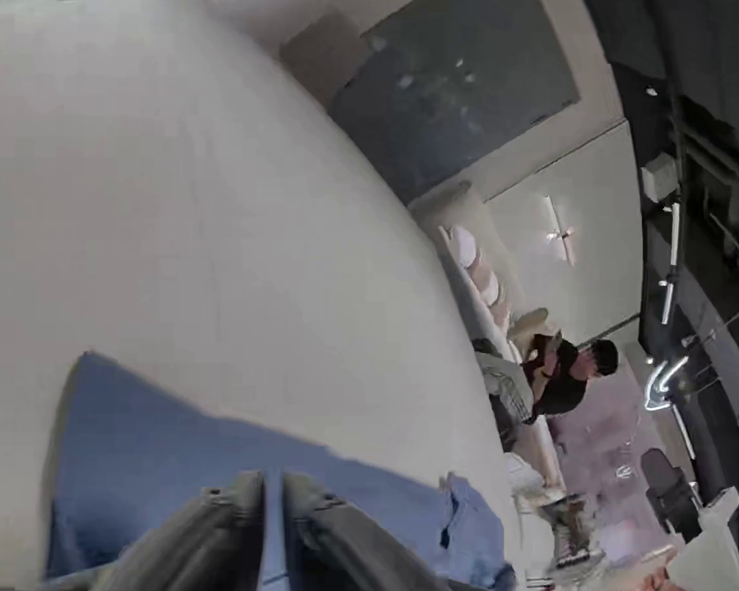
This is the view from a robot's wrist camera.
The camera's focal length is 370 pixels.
[request] Quick one: depth of the spot at [532, 362]?
[A] 3.10 m
[B] 4.46 m
[C] 1.49 m
[D] 2.15 m
[reply] D
[request] How far does the spot at [491, 61] lie from the point of view of this shot?
[A] 2.50 m
[B] 1.47 m
[reply] A
[request] Is the spot at [500, 431] farther from the camera than the spot at [328, 365], or is it the other way around?
[A] the spot at [328, 365]
[B] the spot at [500, 431]
[reply] B
[request] Work out how far the spot at [607, 278] is from the camera's viewpoint.
[A] 4.52 m
[B] 2.17 m
[C] 1.04 m
[reply] A
[request] Could you figure out which of the spot at [526, 302] and the spot at [283, 82] is farther away?
[A] the spot at [283, 82]
[B] the spot at [526, 302]
[reply] B
[request] Next, the distance between the spot at [328, 365] and the spot at [607, 278].
[A] 2.53 m
[B] 5.38 m
[reply] B
